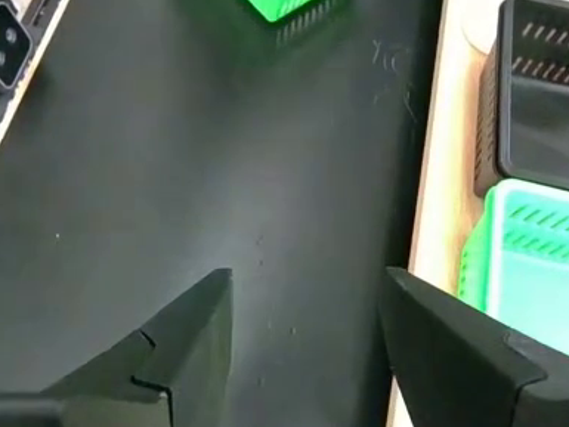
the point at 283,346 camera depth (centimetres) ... 29
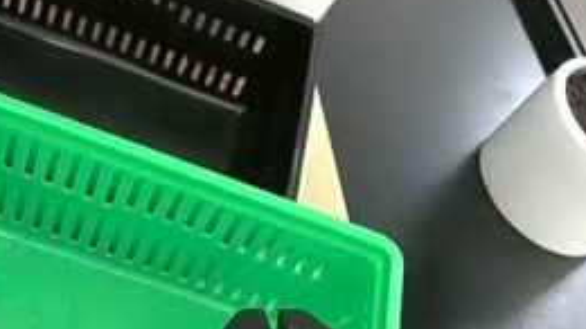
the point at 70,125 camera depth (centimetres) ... 23
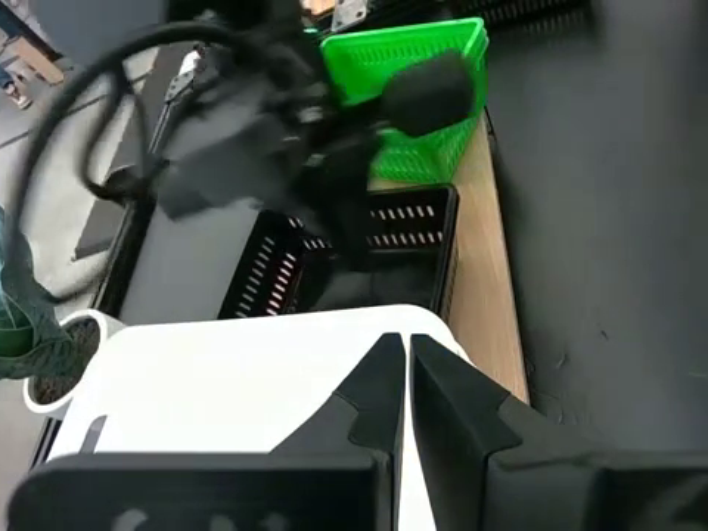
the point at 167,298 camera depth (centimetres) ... 52
